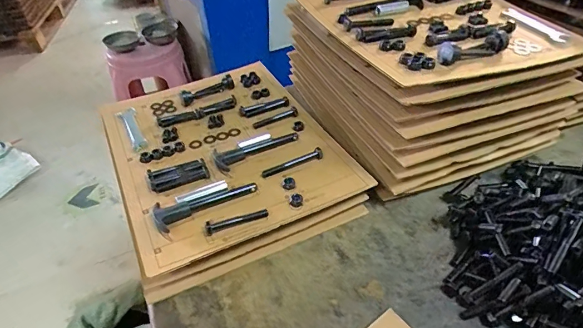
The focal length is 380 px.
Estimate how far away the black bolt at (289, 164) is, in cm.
52.9
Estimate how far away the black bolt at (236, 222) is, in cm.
45.3
